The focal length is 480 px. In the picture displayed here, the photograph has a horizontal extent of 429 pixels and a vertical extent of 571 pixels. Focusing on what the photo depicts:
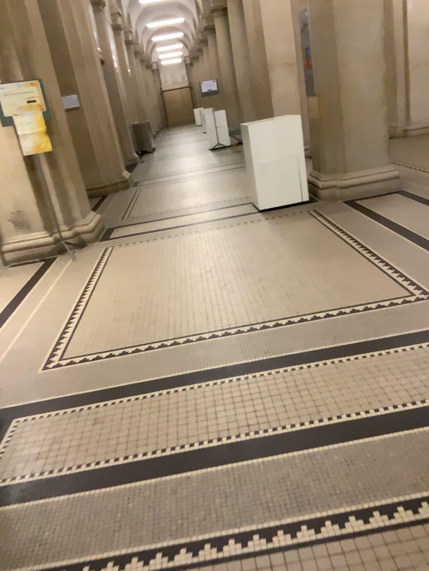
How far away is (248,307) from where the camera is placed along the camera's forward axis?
10.6 feet

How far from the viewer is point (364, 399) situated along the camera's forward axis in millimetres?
2104

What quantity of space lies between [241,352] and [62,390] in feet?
3.28

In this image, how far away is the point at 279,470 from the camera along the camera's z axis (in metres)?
1.80

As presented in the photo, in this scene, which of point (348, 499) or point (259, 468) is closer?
point (348, 499)

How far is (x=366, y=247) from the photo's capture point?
3.92m

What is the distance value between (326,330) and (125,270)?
7.43 ft

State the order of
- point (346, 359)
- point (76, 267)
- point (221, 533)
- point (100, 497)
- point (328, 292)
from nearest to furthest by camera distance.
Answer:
point (221, 533) < point (100, 497) < point (346, 359) < point (328, 292) < point (76, 267)

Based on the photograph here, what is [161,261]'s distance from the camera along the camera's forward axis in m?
4.50

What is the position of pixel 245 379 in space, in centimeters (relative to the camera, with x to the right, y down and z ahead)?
(15, 48, 242)

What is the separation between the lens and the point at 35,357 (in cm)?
306

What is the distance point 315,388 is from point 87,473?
3.52 ft

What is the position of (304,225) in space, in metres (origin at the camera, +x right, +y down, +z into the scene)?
(0.90, -0.59, 4.85)

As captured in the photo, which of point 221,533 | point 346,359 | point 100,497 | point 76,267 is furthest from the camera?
point 76,267

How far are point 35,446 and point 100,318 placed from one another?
1.37 meters

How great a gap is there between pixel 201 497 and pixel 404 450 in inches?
30.5

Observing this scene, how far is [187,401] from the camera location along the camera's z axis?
2.32m

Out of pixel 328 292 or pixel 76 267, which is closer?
pixel 328 292

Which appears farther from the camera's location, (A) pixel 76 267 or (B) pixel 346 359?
(A) pixel 76 267

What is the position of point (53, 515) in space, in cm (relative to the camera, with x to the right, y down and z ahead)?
(-60, 86, 178)

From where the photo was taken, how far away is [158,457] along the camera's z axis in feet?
6.48

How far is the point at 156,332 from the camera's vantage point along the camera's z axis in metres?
3.10

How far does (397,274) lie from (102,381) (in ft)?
6.88
